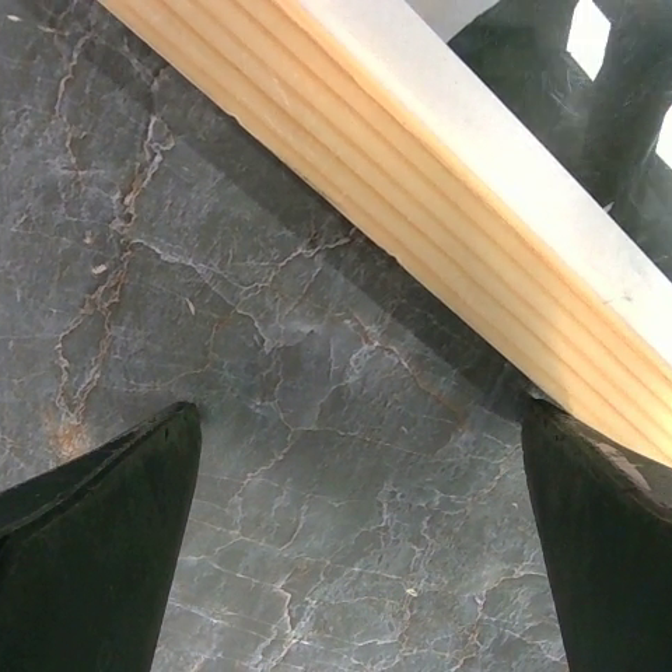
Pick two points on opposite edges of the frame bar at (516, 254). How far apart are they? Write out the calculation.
Real size: about 3.5 cm
Edge pixels: (461, 318), (578, 184)
Apparent size = sqrt((578 - 461)^2 + (318 - 184)^2) = 178 px
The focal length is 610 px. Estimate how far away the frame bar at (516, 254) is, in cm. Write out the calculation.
Depth = focal length * real size / apparent size = 610 * 3.5 / 178 = 12.0 cm
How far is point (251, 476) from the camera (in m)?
0.161
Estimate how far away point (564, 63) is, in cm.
11.7
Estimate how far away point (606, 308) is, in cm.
12.1
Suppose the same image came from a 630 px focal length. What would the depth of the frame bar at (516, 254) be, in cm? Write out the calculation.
Depth = focal length * real size / apparent size = 630 * 3.5 / 178 = 12.4 cm
